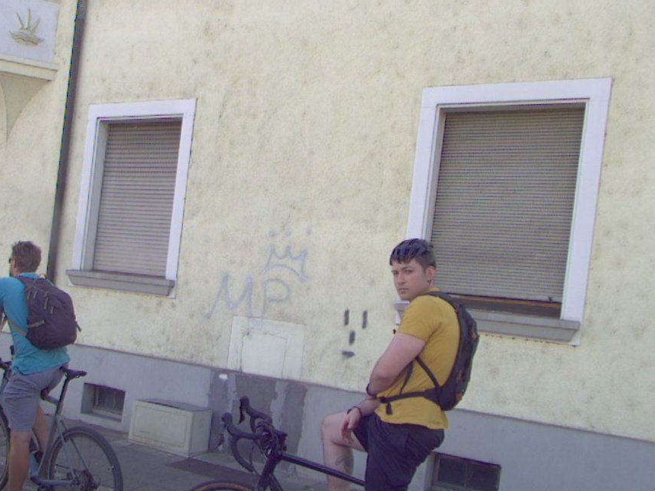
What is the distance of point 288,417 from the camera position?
23.6 ft

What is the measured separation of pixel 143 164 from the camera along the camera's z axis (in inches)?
338

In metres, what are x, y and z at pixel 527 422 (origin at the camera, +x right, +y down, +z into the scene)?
(1.64, 1.42, 6.42)

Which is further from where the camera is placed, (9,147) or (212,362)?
(9,147)

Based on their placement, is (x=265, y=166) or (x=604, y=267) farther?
(x=265, y=166)

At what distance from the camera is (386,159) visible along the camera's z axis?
724cm

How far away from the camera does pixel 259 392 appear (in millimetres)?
7347

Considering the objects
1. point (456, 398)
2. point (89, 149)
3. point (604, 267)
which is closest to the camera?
point (456, 398)

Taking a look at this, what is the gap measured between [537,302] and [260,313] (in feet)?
8.52

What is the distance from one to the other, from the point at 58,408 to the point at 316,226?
3316 mm

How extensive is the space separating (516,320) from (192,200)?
3.56 metres

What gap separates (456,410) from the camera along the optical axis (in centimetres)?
358

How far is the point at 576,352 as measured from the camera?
6384mm

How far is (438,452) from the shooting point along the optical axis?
355cm

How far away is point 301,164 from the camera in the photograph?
298 inches

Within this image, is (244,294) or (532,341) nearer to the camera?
(532,341)

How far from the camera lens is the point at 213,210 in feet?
26.0

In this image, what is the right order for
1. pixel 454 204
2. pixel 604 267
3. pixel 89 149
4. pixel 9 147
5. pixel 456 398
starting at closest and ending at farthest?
pixel 456 398 < pixel 604 267 < pixel 454 204 < pixel 89 149 < pixel 9 147

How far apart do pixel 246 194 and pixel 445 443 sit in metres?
4.67

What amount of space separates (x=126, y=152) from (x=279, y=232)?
2.37 metres

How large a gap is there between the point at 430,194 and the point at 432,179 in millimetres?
127

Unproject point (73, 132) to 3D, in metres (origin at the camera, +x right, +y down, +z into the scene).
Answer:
(-3.05, -1.32, 8.84)

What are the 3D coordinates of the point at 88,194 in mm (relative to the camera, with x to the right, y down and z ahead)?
(-2818, -590, 8655)
